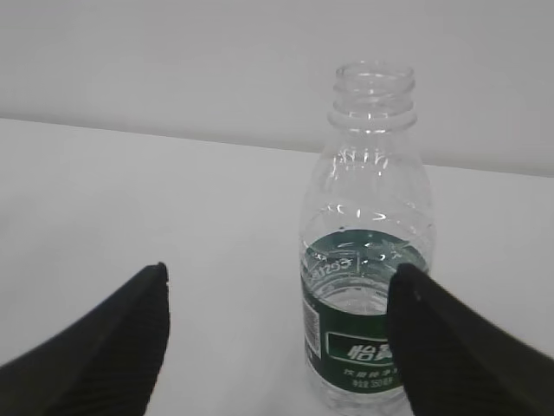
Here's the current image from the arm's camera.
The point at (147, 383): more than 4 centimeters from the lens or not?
yes
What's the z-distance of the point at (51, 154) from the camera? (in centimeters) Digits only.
54.0
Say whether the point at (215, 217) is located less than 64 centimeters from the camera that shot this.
yes
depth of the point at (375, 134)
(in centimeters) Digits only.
16.4
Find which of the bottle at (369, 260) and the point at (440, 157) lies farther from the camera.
point at (440, 157)
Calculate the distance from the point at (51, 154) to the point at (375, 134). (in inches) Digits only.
19.6
